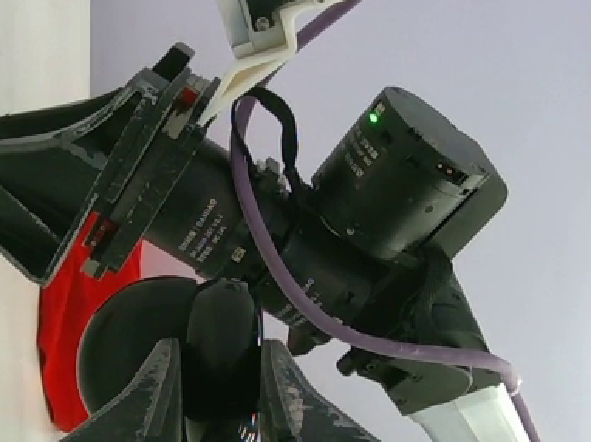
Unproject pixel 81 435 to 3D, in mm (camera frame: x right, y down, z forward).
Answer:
(-31, 31, 82)

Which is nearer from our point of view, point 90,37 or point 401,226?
point 401,226

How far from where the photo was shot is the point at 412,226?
0.26 m

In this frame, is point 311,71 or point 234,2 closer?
point 234,2

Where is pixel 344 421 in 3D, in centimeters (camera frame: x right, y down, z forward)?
(0.8, 3.1, 9.3)

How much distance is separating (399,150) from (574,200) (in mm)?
702

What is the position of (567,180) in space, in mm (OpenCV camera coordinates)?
(362, -53, 856)

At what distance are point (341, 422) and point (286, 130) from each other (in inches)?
7.76

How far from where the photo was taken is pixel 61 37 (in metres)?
0.54

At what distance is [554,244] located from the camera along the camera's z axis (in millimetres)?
869

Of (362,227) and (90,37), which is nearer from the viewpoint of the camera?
(362,227)

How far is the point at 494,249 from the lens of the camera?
2.816 ft

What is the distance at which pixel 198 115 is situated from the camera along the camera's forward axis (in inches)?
9.73

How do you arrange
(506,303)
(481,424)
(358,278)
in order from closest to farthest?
(358,278), (481,424), (506,303)

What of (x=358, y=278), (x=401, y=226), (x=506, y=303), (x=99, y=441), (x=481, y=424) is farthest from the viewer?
(x=506, y=303)

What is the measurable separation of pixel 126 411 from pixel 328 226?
0.19 metres

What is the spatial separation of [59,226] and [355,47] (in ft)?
1.99

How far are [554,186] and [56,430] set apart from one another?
27.51 inches

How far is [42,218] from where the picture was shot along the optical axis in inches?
9.85

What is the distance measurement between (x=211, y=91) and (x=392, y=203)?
0.288ft

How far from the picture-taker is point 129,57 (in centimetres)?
75.2

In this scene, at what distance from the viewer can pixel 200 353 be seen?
0.14 m

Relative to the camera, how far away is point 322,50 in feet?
2.58
